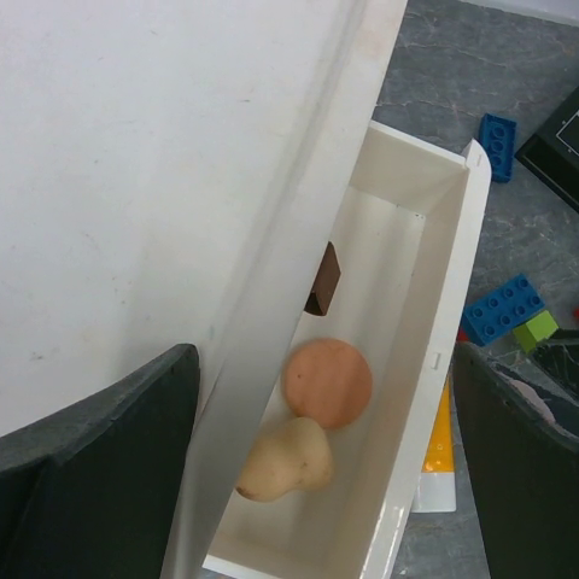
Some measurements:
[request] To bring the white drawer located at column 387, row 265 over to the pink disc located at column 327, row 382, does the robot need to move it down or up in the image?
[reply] down
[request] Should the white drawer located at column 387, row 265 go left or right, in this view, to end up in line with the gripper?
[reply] left
